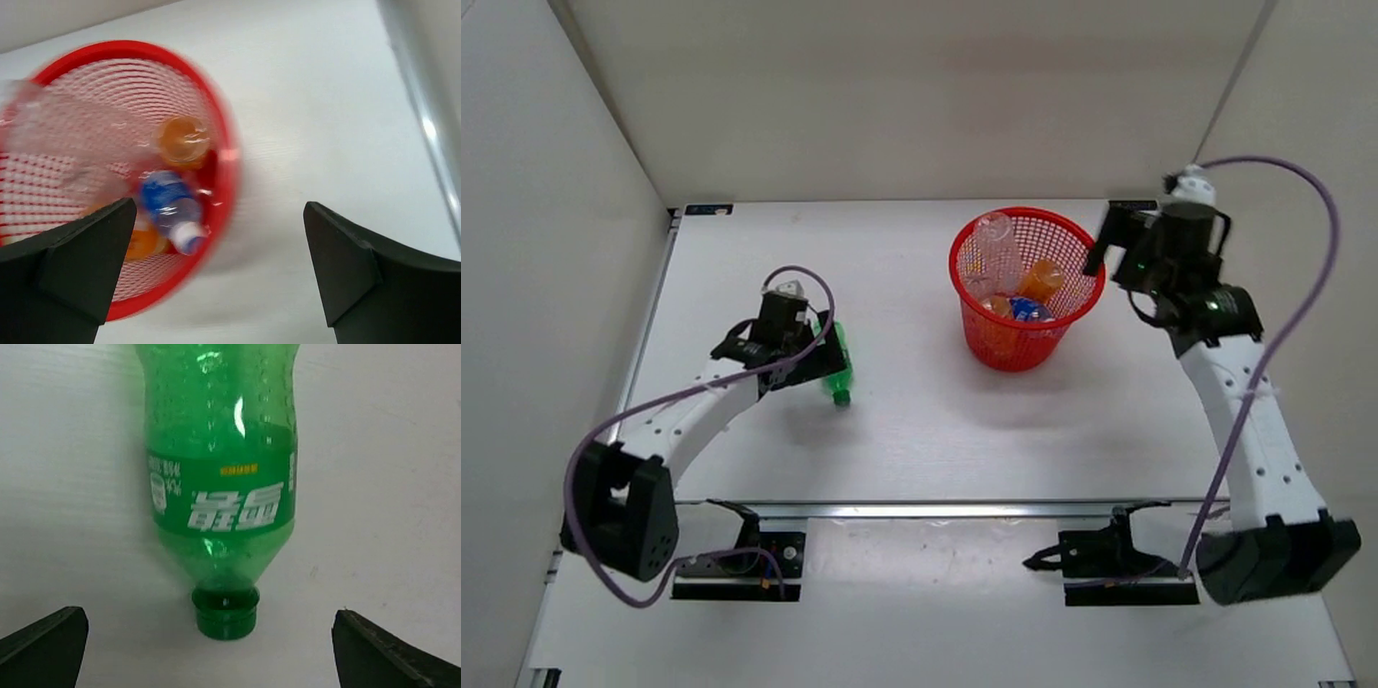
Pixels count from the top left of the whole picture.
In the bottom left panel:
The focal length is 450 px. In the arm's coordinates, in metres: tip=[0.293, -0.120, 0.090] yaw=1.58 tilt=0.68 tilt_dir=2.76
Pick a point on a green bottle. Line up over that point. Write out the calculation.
Green bottle: pixel (221, 461)
Where the gripper would land: (165, 562)
Gap right in the image ≈ 0.011 m
Gap up in the image ≈ 0.050 m
Image right, in the arm's axes = (cos(yaw), sin(yaw)) = (cos(1.58), sin(1.58)) = (-0.009, 1.000)
Image up, in the arm's axes = (-sin(yaw), cos(yaw)) = (-1.000, -0.009)
Move = gap right × image right + gap up × image up = 0.011 × (-0.009, 1.000) + 0.050 × (-1.000, -0.009) = (-0.050, 0.011) m
New position = tip + move = (0.293, -0.120) + (-0.050, 0.011) = (0.243, -0.109) m
Length of the move = √((-0.050)² + 0.011²) = 0.051 m
Lined up before moving (within 0.02 m)? 0.051 ≥ 0.02, so no
